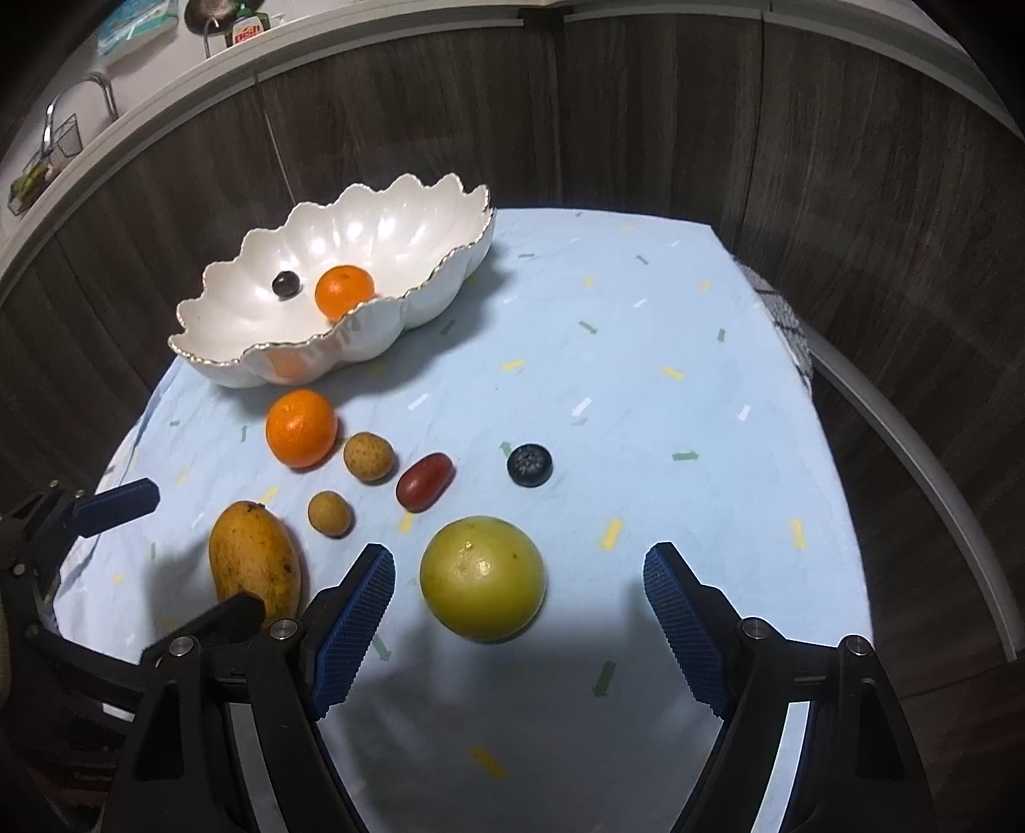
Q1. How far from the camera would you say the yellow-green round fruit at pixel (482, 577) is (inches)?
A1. 4.9 in

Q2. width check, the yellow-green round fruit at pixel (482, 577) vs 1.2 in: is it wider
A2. yes

